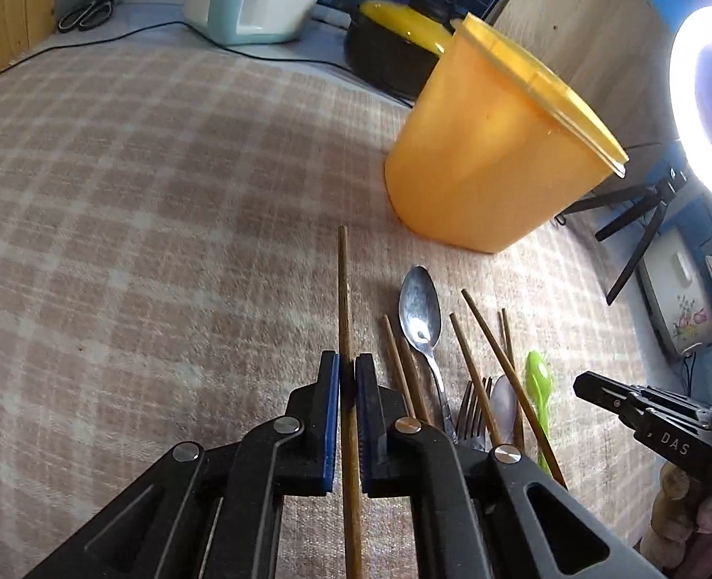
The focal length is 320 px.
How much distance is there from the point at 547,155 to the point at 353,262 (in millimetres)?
133

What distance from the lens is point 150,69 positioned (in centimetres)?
20.4

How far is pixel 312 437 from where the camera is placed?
0.251 ft

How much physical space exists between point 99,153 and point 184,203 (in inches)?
3.33

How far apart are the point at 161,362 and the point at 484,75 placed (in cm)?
20.9

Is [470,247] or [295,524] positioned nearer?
[295,524]

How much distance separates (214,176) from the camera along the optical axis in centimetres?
18.3

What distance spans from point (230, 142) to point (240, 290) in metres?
0.12

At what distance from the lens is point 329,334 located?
170 millimetres

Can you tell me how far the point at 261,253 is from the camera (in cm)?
17.4

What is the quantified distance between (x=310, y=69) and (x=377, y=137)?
12.6 cm

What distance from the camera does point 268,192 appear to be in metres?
0.19

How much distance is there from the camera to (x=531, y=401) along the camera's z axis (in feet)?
0.67

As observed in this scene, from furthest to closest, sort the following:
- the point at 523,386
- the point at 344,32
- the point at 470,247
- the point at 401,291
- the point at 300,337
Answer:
the point at 344,32
the point at 470,247
the point at 523,386
the point at 401,291
the point at 300,337

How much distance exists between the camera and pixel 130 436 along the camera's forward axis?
0.11 meters

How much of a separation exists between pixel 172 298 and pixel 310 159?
141 mm

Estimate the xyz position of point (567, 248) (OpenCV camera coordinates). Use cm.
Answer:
(26.8, -4.9, 34.3)

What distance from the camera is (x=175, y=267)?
150 millimetres

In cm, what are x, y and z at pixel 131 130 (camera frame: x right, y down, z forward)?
(-16.1, -11.4, 17.1)

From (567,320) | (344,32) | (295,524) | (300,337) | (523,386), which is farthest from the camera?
(344,32)

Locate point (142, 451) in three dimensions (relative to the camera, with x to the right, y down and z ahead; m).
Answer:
(-0.093, 0.073, 0.106)

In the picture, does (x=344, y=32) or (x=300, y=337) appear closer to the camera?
(x=300, y=337)

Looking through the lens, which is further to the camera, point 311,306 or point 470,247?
point 470,247
